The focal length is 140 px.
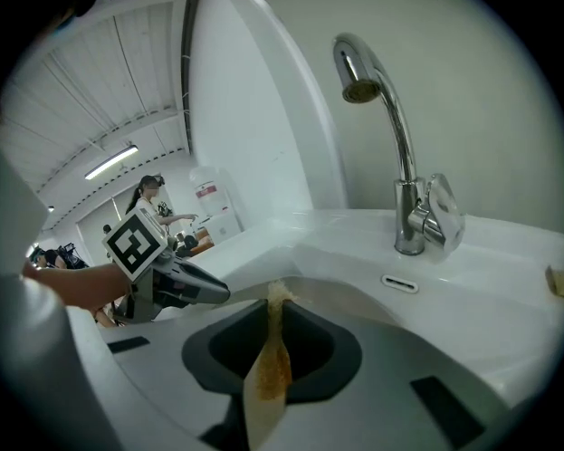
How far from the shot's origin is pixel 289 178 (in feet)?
1.423

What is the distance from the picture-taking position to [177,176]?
2.594m

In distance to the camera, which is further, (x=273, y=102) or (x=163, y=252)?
(x=273, y=102)

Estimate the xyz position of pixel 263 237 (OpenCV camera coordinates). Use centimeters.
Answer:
(-6.1, 4.2, 46.2)

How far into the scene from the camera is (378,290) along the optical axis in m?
0.177

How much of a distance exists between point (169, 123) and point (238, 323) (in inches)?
126.20

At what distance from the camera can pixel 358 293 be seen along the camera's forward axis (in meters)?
0.205

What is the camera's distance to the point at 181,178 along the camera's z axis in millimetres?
2633

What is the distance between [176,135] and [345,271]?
3.591m

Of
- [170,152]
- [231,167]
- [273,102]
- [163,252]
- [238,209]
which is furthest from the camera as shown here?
[170,152]

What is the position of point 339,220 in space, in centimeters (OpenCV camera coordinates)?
(14.0, -1.2, 31.8)

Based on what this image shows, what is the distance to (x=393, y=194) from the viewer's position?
0.322 metres

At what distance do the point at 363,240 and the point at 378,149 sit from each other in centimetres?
27.2

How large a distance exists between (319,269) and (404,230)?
0.576 feet

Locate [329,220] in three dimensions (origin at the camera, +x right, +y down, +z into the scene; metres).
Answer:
(0.121, -0.013, 0.344)

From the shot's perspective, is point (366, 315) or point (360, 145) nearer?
point (366, 315)

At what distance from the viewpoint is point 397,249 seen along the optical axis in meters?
0.182

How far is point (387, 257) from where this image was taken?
178mm

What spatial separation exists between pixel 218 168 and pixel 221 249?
995 mm

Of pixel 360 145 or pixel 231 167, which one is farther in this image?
pixel 231 167

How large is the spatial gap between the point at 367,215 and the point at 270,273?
0.279 metres

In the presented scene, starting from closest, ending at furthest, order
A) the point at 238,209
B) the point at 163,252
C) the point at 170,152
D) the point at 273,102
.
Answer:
the point at 163,252 < the point at 273,102 < the point at 238,209 < the point at 170,152

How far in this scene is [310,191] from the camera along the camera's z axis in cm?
38.8
